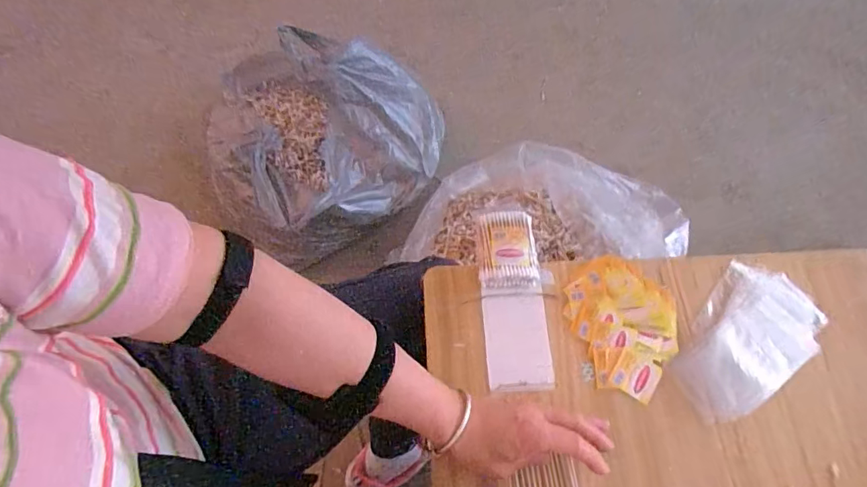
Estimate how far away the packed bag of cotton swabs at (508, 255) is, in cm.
49.6
